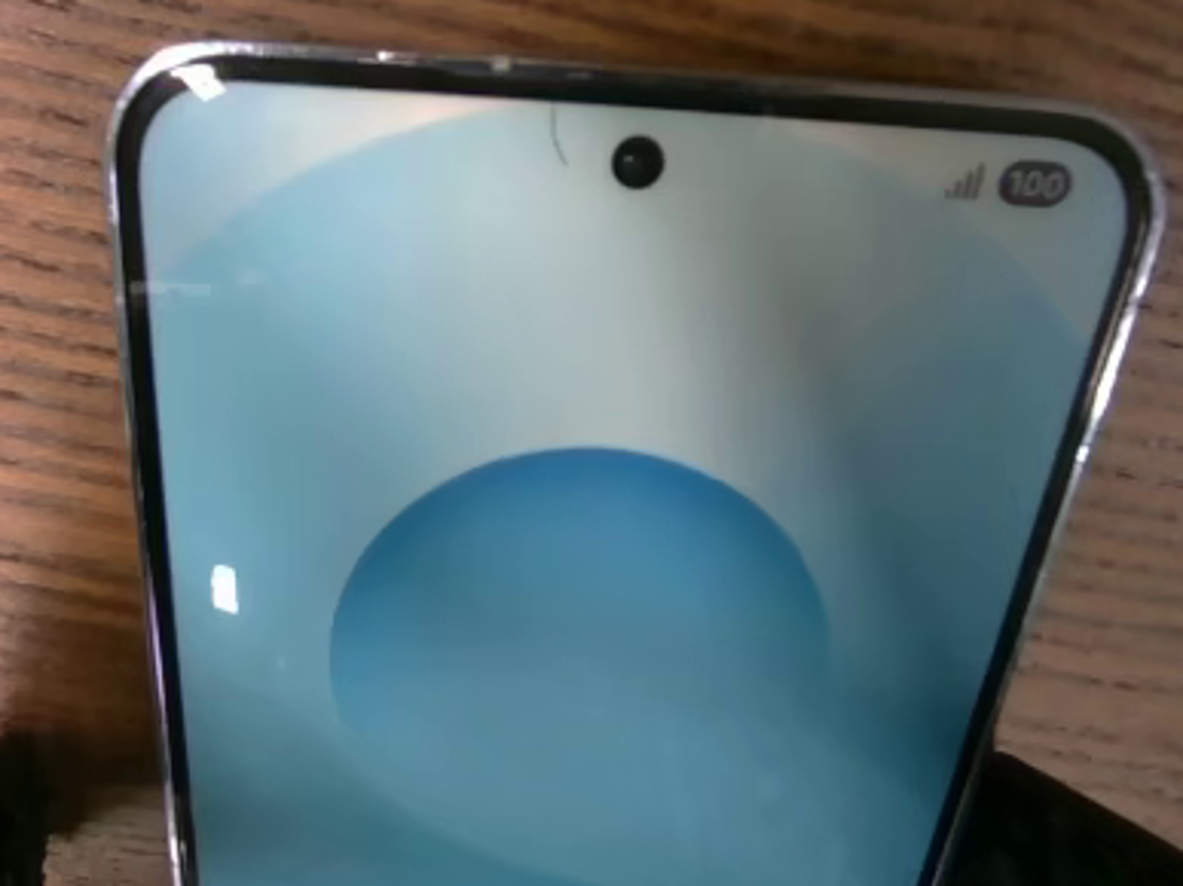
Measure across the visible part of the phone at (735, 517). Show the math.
True span ≈ 7.1 cm
Endpoints: (142, 517), (1059, 517)
Span in pixels = 1059 − 142 = 917 px
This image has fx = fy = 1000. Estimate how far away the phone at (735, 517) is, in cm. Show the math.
Distance from the camera = focal length × true span / span in pixels = 1000 × 7.1 / 917 = 7.7 cm
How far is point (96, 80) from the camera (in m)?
0.072
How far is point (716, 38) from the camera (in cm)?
7.0
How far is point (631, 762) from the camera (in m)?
0.086
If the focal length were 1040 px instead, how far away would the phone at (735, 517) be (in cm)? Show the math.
Distance from the camera = focal length × true span / span in pixels = 1040 × 7.1 / 917 = 8.1 cm
